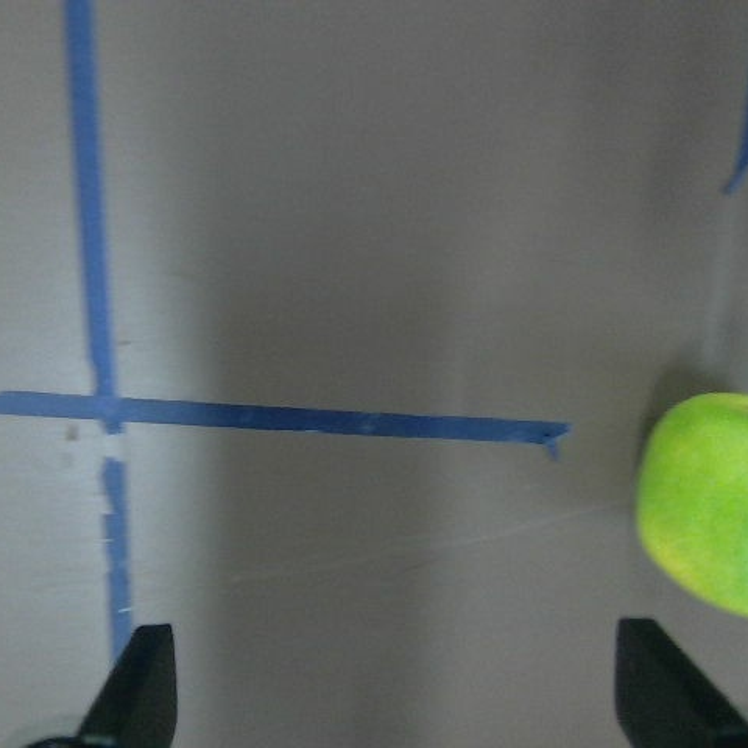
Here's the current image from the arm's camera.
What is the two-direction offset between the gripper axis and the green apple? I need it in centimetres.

right by 12.0 cm, then up by 1.5 cm

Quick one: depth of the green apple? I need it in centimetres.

24.1 cm

